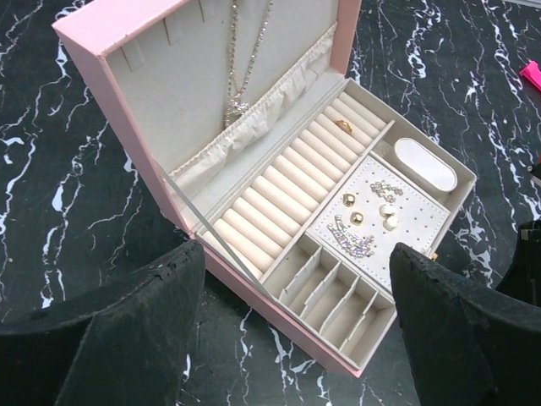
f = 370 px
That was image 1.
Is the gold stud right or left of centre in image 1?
right
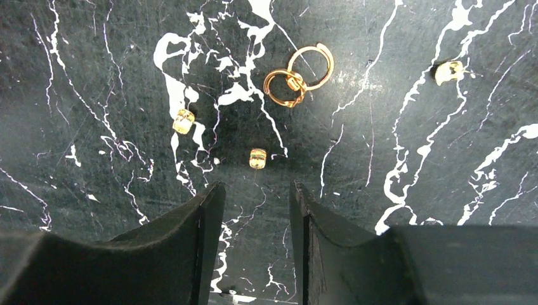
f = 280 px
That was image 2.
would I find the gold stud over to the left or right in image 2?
left
